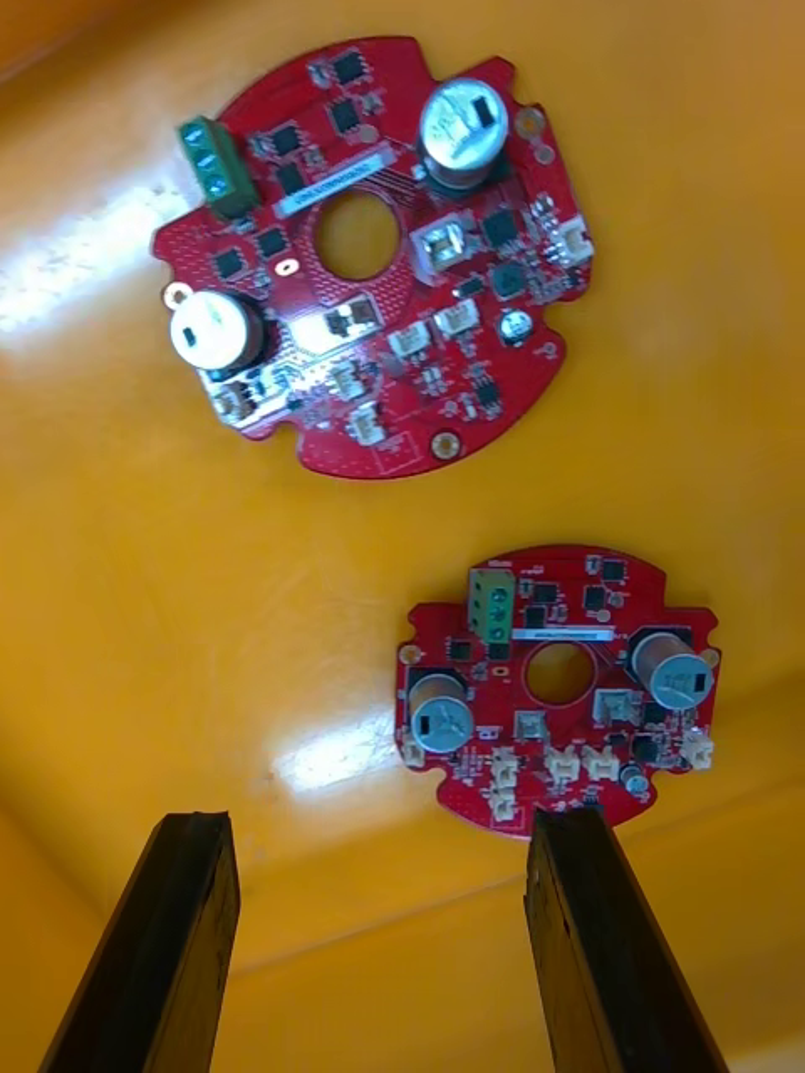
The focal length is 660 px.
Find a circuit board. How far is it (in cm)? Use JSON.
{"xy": [460, 332], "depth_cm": 14.3}
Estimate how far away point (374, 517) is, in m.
0.175
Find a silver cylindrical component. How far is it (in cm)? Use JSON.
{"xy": [460, 131], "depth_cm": 12.1}
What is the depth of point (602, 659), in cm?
18.5
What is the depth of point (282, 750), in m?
0.203
